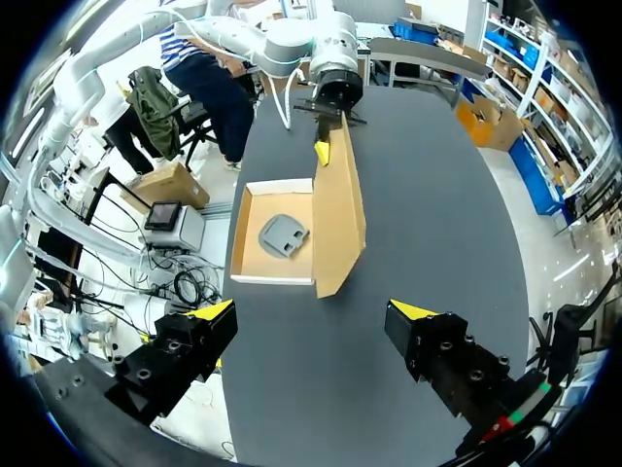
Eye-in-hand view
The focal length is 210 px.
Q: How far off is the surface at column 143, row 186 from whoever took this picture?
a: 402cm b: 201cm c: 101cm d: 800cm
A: c
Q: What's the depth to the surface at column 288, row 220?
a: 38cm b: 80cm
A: a
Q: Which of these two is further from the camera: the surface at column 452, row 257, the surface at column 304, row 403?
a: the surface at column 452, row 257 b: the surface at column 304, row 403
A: a
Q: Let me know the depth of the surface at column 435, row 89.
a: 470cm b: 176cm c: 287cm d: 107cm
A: b
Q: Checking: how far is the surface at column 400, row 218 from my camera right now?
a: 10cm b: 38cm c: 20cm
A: b
